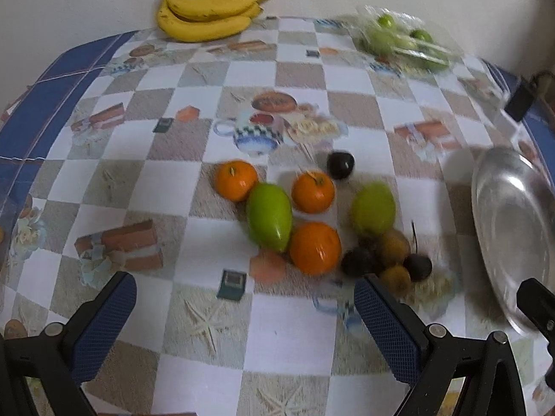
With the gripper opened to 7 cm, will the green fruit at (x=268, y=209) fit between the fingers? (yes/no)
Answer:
Yes.
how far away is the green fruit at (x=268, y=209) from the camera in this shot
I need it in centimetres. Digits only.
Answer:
19.2
